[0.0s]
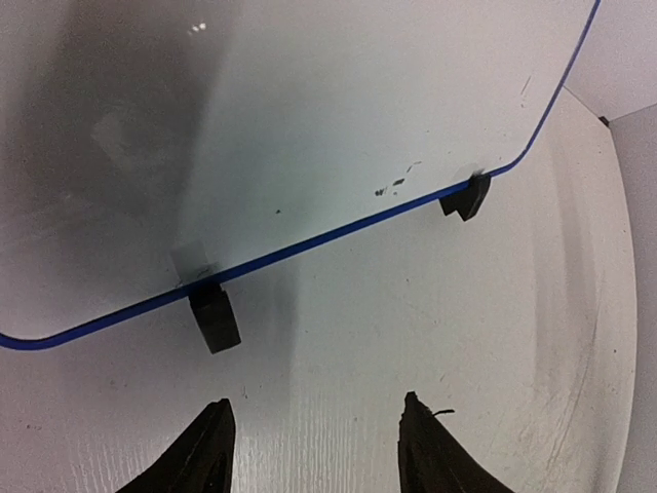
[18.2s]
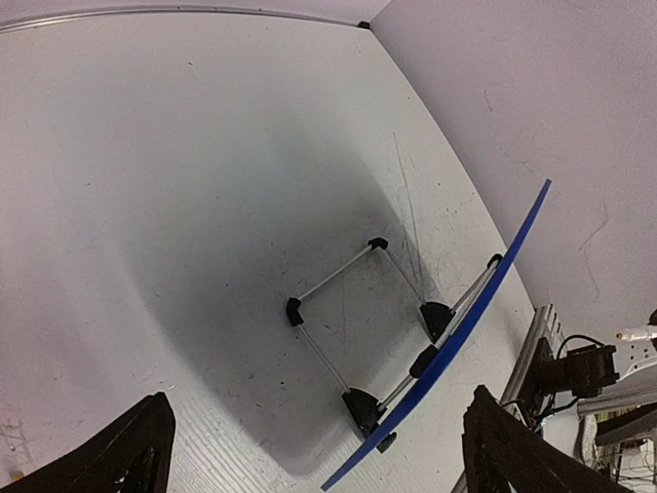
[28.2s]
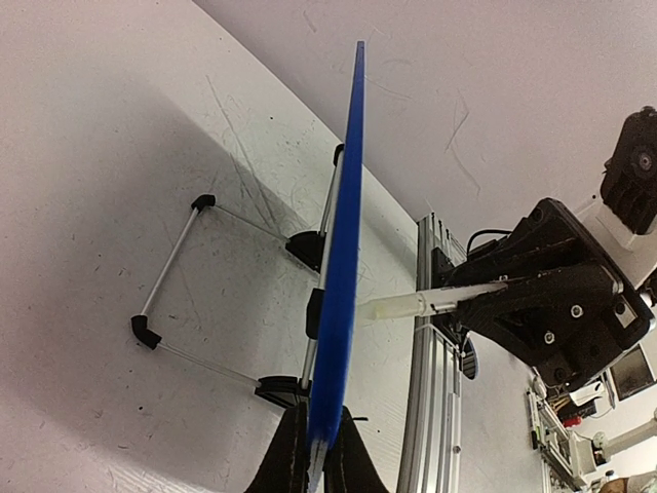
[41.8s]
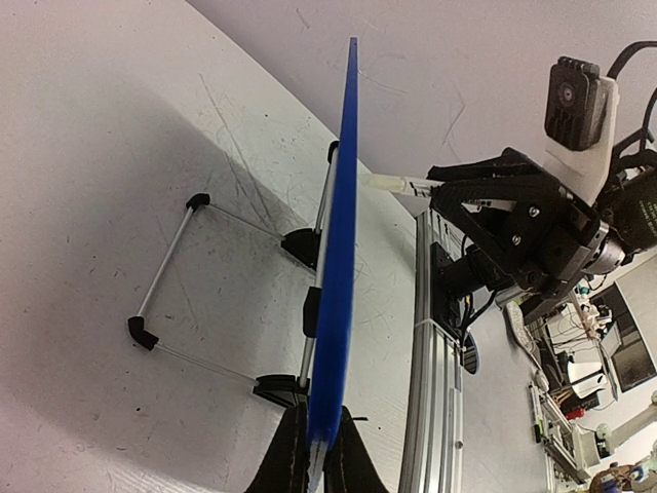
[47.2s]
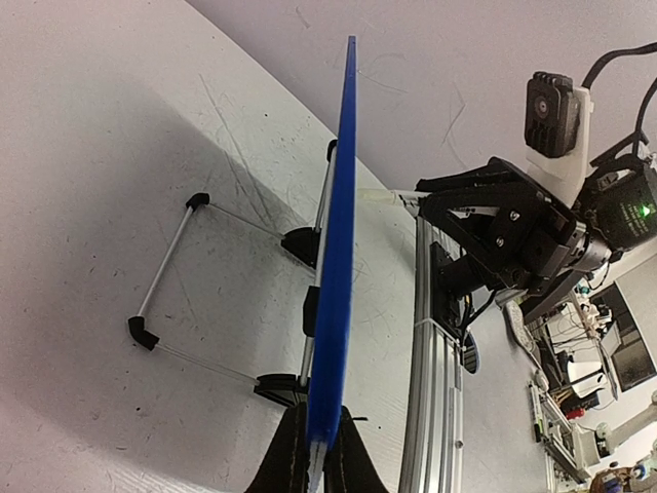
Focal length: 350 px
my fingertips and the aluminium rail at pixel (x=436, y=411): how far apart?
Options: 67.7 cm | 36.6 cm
36.6 cm
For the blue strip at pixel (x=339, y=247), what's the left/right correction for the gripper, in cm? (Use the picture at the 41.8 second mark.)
Right: 0.4 cm.
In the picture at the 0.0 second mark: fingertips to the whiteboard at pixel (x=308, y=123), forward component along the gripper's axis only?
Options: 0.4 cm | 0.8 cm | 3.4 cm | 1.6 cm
3.4 cm
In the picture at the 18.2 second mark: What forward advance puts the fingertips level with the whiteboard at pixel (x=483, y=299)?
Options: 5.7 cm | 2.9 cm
5.7 cm
